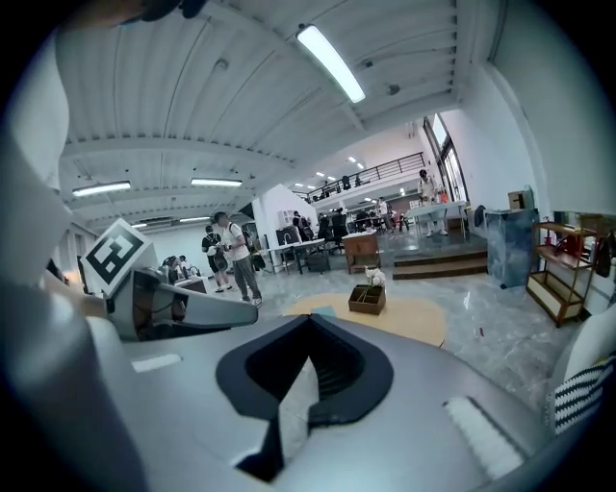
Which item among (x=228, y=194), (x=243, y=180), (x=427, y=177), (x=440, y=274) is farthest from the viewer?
(x=228, y=194)

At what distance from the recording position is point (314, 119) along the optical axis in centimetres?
208.2

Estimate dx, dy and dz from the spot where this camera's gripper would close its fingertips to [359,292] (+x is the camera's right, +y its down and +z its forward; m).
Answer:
(0.320, 0.271, 0.775)

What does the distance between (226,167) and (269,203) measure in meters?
2.079

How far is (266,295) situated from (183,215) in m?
4.377

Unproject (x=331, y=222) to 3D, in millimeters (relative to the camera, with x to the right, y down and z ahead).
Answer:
(587, -566, 4051)

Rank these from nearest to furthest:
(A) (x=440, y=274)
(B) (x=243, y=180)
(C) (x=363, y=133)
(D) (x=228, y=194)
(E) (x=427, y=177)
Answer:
(A) (x=440, y=274) → (C) (x=363, y=133) → (E) (x=427, y=177) → (B) (x=243, y=180) → (D) (x=228, y=194)

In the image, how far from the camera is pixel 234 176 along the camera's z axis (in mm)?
3296

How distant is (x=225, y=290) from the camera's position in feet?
11.153

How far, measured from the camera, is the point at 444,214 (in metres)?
2.434

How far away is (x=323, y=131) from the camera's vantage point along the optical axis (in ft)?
8.015

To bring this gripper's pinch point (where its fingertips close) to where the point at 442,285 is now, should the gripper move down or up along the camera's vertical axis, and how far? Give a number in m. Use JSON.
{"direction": "down", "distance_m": 0.490}

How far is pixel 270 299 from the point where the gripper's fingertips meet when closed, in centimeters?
262.4

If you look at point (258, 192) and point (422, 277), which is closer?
point (422, 277)

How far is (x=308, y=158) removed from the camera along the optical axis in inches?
126.75

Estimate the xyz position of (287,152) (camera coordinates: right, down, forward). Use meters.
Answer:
(-0.528, -2.031, 2.942)

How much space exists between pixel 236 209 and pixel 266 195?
4.707ft

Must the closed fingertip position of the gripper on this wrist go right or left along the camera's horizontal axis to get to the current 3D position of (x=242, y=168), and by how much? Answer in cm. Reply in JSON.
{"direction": "left", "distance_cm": 163.7}

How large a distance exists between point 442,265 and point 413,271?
0.470m

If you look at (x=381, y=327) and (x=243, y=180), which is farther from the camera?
(x=243, y=180)

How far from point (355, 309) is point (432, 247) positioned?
244.7cm

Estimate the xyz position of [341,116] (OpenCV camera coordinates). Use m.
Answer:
(0.538, -2.232, 2.071)

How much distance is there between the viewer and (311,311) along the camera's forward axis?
0.913 meters

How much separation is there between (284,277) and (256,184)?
2.869 meters

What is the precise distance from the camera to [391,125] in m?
1.971

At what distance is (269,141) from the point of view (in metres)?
2.455

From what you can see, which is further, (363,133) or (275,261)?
(275,261)
